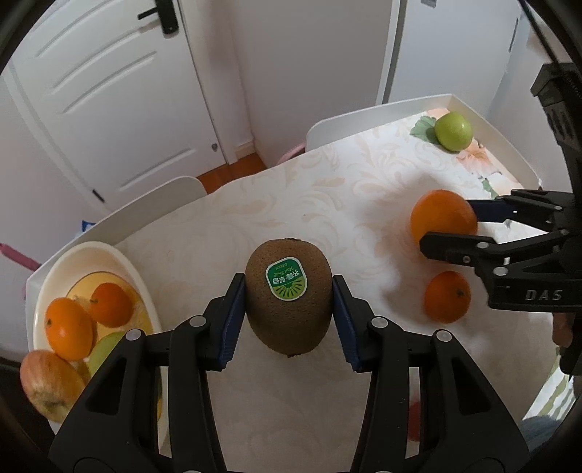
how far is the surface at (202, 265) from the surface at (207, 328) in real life The distance is about 9.7 cm.
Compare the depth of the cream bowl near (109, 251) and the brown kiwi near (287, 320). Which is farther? It would be the cream bowl.
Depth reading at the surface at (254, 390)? About 11.5 cm from the camera.
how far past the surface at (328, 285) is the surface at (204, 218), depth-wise Approximately 7.5 cm.
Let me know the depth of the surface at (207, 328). Estimated at 7.1 cm.
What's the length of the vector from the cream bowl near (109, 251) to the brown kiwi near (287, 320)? About 14.9 cm.
